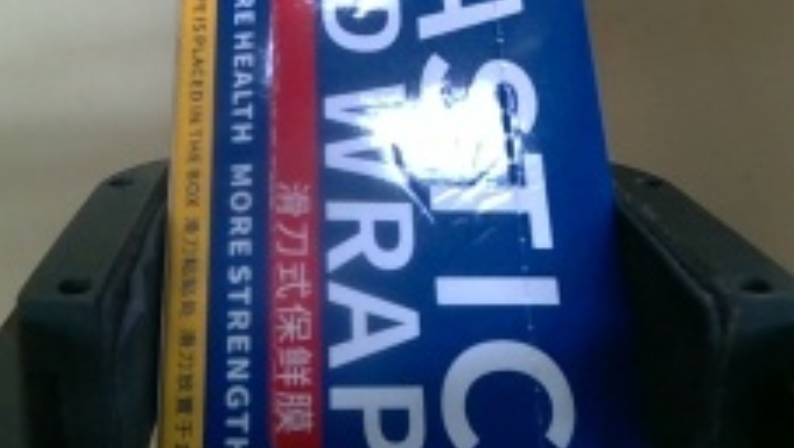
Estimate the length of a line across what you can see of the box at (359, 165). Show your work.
Actual span ≈ 4.8 cm
Edges: (173, 164), (606, 168)
Apparent span = √((606 - 173)² + (168 - 164)²) = 433 px
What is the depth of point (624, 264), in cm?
8.2
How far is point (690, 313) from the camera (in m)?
0.07
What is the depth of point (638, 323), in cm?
7.9
